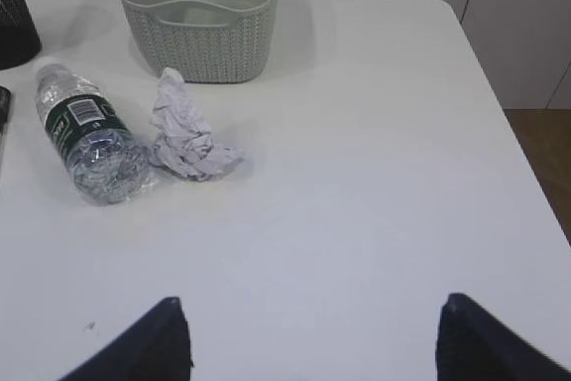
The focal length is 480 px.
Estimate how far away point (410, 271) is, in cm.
39.5
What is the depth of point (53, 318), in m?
0.349
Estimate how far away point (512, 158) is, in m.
0.492
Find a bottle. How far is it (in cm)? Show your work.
Position in the image: (87, 136)
Edges: (55, 148), (117, 115)
Size in the image = sqrt((117 - 55)**2 + (148 - 115)**2) = 70 px
Actual size ~ 5.6 cm
Distance from the camera = focal length * actual size / size in the image = 480 * 5.6 / 70 = 38.4 cm
